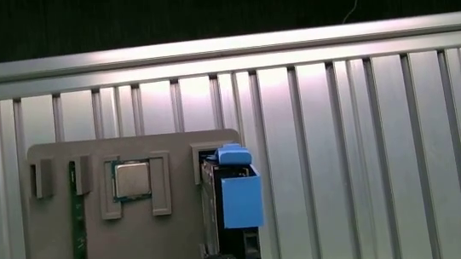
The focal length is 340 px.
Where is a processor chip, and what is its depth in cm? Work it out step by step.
Pixel: (131, 180)
Edges: (132, 161), (133, 198)
Apparent size = √((133 − 132)² + (198 − 161)²) = 37 px
Actual size ≈ 3.5 cm
Distance = focal length × actual size ÷ apparent size = 340 × 3.5 ÷ 37 = 32.2 cm
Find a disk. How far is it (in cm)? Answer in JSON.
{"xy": [233, 189], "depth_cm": 17.4}
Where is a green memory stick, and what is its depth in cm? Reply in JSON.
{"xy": [77, 240], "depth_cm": 30.0}
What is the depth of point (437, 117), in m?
0.339
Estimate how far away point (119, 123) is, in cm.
33.4
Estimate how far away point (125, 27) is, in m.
1.155
